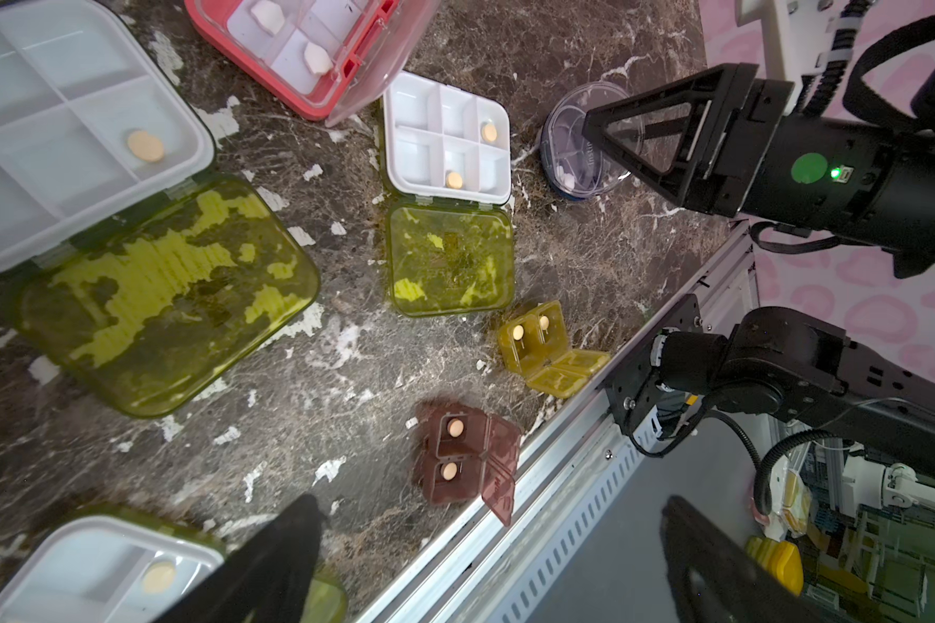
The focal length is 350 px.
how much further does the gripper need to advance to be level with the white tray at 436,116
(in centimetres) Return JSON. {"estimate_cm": 18.8}
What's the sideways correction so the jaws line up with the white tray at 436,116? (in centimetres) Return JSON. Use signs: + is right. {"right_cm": -3.3}
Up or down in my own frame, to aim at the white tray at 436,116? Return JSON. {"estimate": "up"}
